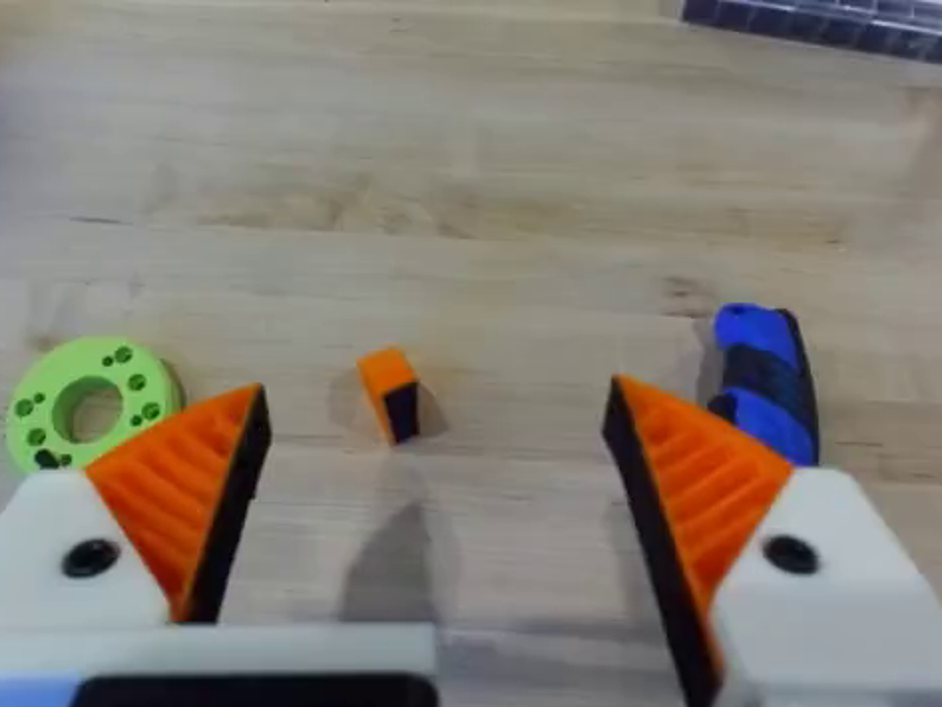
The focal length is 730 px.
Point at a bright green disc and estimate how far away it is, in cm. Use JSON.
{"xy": [94, 365], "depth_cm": 40.5}
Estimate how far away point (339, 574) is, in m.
0.383
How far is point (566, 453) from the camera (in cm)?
40.7
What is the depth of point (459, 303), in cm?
44.1
